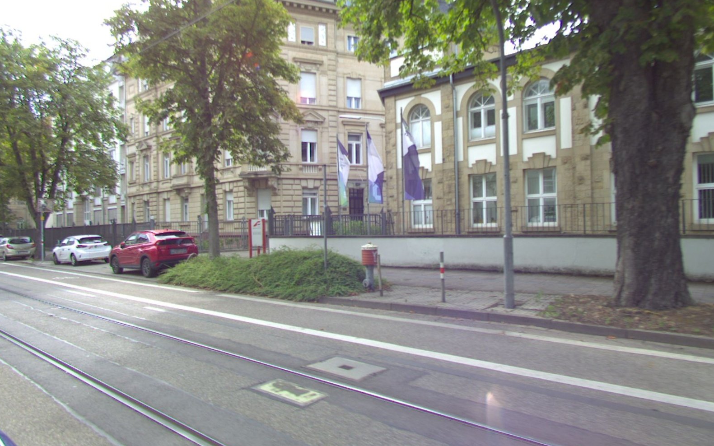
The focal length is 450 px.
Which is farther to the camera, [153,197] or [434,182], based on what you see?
[153,197]

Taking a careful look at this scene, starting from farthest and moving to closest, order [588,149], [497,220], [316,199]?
[316,199] > [497,220] > [588,149]

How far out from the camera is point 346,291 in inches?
396

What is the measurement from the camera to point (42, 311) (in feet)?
30.3

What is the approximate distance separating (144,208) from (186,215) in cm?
649

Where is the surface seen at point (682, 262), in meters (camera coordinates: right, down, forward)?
(4.71, 0.56, 6.51)

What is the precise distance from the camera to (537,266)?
462 inches

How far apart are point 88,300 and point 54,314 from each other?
2259 mm

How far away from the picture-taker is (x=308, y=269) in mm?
10792

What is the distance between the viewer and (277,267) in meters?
11.8

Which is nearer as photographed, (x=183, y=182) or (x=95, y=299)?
(x=95, y=299)

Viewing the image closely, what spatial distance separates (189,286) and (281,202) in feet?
54.1

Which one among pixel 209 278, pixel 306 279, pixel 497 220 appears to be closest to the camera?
pixel 306 279

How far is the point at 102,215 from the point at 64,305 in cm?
4102

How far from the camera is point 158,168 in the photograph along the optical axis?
38104 mm

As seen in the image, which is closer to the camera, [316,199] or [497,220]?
[497,220]

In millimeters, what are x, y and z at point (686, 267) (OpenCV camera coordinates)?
(4752, 630, 6476)

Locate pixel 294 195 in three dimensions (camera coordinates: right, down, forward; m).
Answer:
(-4.12, -1.79, 29.82)

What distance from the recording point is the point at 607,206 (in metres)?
16.1

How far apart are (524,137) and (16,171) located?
2796 centimetres

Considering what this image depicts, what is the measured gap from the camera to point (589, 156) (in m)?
16.4

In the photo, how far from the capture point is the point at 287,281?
36.5 ft

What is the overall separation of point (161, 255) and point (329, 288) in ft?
27.0
